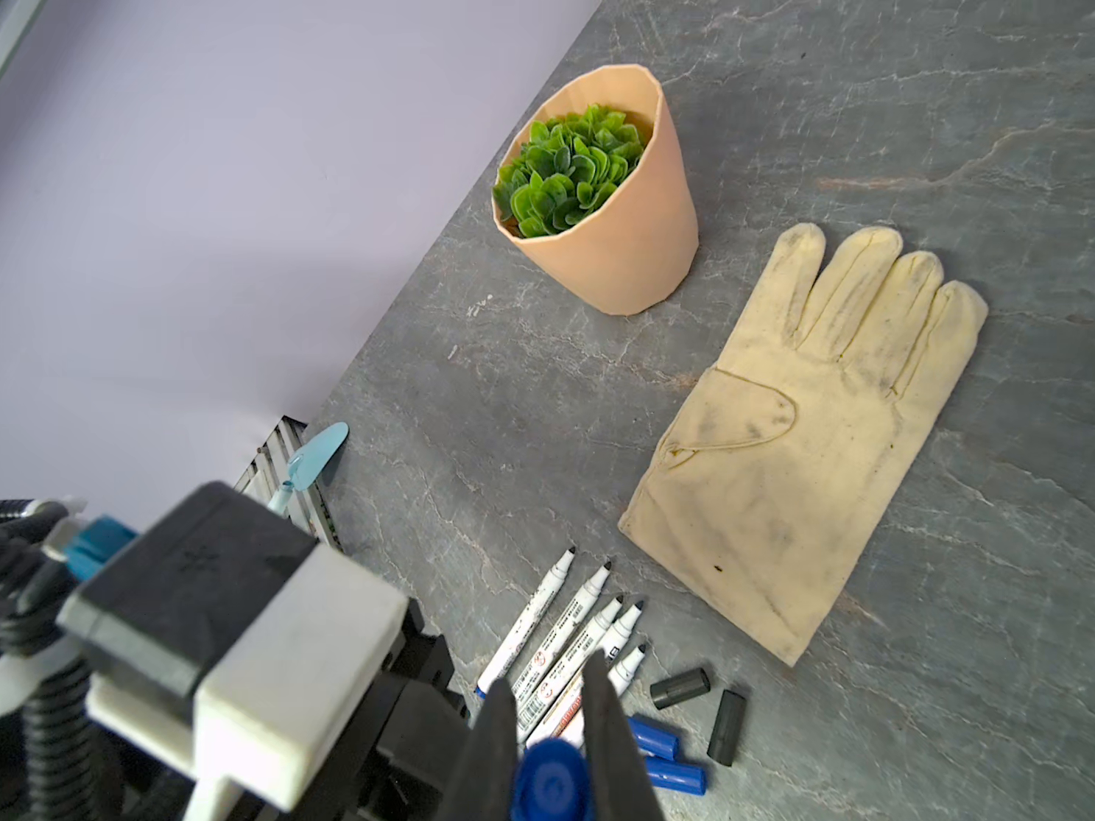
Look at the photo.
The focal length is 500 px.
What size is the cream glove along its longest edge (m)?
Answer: 0.231 m
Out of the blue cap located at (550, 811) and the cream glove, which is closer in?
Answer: the blue cap
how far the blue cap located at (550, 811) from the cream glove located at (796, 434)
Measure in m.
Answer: 0.291 m
